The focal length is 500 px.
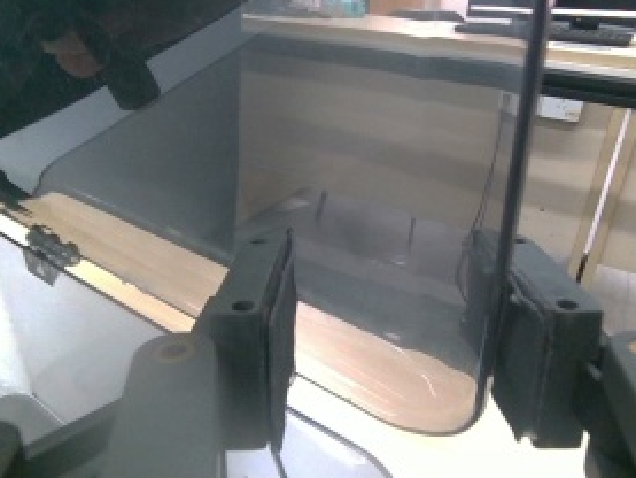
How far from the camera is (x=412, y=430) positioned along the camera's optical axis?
0.341 feet

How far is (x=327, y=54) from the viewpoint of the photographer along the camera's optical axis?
0.278 ft

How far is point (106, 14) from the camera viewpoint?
0.130m

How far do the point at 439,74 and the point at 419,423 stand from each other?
6.8 cm

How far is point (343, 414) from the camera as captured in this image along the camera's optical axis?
0.111 metres

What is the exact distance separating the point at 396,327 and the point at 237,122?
5.6 cm

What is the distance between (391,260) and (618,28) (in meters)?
1.533

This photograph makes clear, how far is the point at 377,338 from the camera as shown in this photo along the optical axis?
0.335 feet

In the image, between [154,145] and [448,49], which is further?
[154,145]

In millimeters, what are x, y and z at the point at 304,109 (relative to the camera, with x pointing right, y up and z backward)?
(-2, 24, -93)

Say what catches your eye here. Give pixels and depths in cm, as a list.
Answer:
- lid (200, 134): 12.6 cm

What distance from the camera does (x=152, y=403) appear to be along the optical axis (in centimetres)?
5.9

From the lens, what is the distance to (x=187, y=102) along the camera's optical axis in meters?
0.124

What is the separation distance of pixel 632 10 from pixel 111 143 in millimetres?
1486

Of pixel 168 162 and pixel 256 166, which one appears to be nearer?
pixel 256 166

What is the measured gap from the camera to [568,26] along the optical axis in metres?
1.344

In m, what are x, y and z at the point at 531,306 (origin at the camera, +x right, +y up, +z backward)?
(0.033, -0.010, -0.075)

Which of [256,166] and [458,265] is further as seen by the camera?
[256,166]
